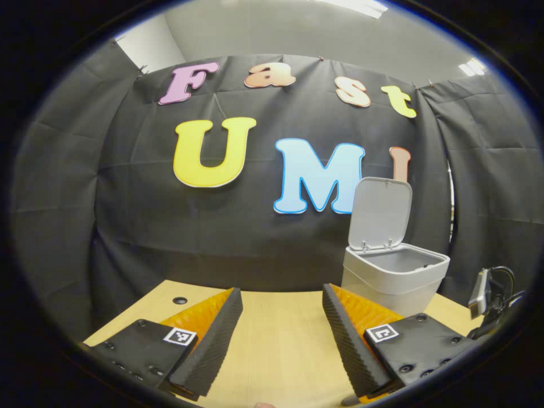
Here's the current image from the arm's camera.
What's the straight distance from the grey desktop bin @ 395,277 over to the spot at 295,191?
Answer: 515 millimeters
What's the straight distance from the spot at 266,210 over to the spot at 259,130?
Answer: 376 millimeters
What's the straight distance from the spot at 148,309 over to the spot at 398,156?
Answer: 1309 millimeters
